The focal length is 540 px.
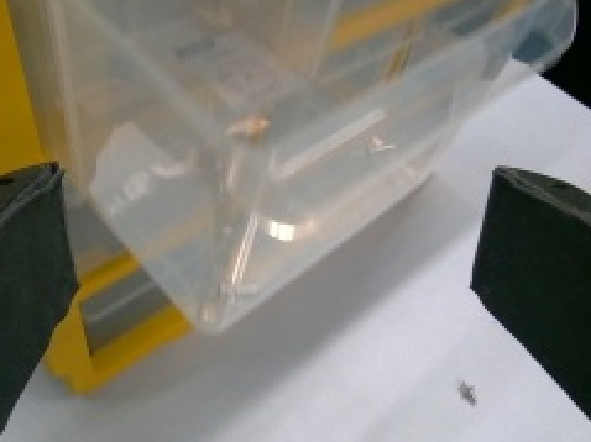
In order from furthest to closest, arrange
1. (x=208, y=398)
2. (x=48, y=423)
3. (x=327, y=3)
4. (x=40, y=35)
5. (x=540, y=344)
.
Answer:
(x=208, y=398)
(x=48, y=423)
(x=327, y=3)
(x=40, y=35)
(x=540, y=344)

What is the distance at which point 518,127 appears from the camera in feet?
2.065

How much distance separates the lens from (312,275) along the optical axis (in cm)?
44.2

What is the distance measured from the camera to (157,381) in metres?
0.359

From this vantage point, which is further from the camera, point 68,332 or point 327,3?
point 68,332

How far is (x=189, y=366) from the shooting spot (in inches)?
14.60

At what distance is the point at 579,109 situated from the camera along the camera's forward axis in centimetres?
67.9

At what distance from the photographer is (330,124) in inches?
3.98

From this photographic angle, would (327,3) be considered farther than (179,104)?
Yes

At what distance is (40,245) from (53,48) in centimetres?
6.2

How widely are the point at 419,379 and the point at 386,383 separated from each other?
0.084 feet

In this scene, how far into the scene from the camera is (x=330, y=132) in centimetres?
10.2

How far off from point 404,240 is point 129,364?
0.260 m

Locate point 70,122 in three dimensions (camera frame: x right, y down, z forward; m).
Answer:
(-0.062, -0.027, 0.143)

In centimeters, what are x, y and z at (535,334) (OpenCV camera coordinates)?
(4.0, 1.9, 9.4)

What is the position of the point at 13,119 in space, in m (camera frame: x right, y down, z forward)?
(-0.085, -0.031, 0.156)

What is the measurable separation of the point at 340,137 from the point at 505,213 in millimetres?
33

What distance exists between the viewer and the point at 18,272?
80 mm

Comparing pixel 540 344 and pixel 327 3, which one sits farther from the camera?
pixel 327 3

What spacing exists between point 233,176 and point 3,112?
0.094 metres

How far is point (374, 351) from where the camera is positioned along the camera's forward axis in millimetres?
411

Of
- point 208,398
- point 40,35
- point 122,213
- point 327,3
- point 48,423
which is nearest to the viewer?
point 40,35

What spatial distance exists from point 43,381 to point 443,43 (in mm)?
315
